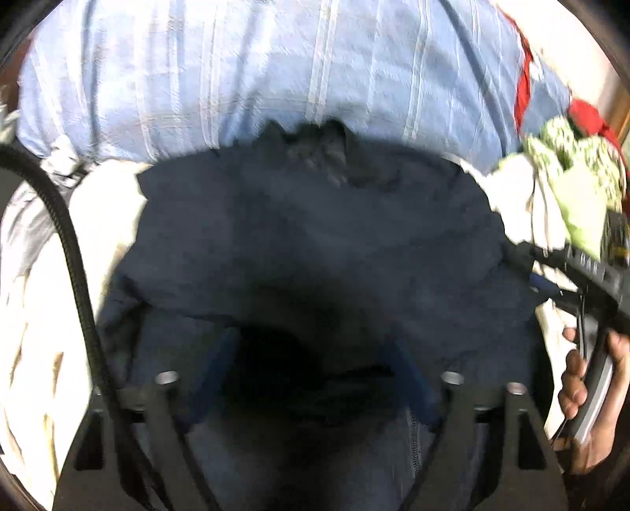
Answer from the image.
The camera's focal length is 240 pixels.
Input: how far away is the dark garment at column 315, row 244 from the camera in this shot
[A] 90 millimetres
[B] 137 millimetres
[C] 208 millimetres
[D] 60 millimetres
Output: C
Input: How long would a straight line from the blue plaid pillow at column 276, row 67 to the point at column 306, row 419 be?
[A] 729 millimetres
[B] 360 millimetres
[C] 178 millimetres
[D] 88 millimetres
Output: B
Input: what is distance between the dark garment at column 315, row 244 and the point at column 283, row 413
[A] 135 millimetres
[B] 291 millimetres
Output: A
